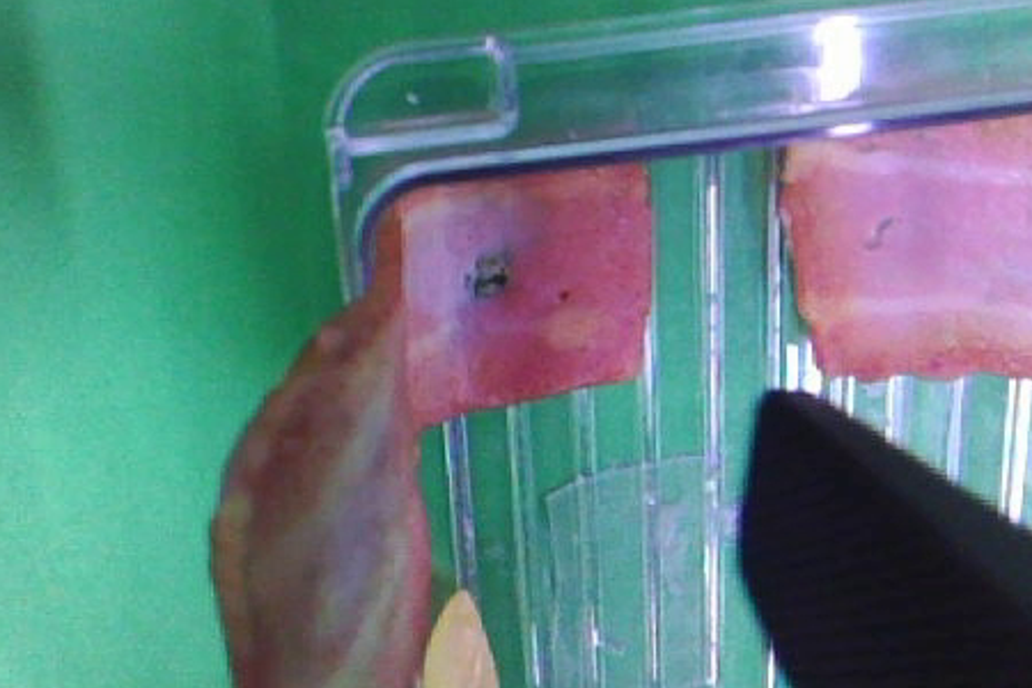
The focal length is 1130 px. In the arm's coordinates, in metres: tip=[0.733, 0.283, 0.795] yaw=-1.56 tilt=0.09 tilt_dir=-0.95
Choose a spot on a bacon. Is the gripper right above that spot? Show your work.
Bacon: at (941, 239)
Where the gripper would land: (352, 476)
Offset right in the image ≈ 0.099 m
Offset up in the image ≈ 0.005 m
Image right, in the arm's axes = (cos(yaw), sin(yaw)) = (cos(-1.56), sin(-1.56)) = (0.011, -1.000)
Image up, in the arm's axes = (-sin(yaw), cos(yaw)) = (1.000, 0.011)
Move = offset right · image right + offset up · image up = 0.099 · (0.011, -1.000) + 0.005 · (1.000, 0.011) = (0.006, -0.099) m
New position = tip + move = (0.733, 0.283) + (0.006, -0.099) = (0.739, 0.184) m
Distance to move = √(0.006² + (-0.099)²) = 0.099 m
Lined up (within 0.02 m)? 0.099 ≥ 0.02, so no
